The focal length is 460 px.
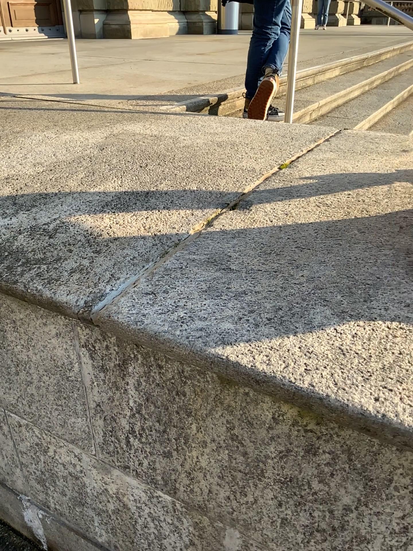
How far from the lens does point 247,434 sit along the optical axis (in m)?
0.81

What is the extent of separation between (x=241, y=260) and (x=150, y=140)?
2.87ft

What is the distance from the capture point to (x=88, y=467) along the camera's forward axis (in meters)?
1.17

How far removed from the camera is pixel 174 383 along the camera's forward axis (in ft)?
2.80

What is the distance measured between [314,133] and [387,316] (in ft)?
3.74

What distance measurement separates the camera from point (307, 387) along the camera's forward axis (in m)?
0.54

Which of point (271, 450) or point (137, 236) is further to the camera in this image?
point (137, 236)

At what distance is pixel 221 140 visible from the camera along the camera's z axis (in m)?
1.55

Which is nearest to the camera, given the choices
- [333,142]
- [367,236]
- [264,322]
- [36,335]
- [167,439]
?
[264,322]

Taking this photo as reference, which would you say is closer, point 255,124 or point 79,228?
point 79,228

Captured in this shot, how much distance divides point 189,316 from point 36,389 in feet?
2.14

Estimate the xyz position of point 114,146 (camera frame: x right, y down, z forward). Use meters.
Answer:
(-0.29, -0.39, 1.45)

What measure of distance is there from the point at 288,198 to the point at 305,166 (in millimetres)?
274

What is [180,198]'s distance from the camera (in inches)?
41.7

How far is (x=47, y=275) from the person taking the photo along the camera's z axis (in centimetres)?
78

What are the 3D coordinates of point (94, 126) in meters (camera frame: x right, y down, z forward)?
(-0.42, -0.53, 1.71)

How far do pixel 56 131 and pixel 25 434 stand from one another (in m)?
1.03

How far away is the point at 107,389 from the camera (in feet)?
3.19

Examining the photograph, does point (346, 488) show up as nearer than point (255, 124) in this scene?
Yes

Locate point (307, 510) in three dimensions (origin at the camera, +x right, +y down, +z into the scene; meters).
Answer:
(0.18, 0.43, 0.82)

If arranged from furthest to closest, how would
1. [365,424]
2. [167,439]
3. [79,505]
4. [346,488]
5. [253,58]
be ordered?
[253,58] > [79,505] > [167,439] > [346,488] > [365,424]

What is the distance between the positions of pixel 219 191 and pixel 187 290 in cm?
43

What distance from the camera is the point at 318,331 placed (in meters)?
0.63
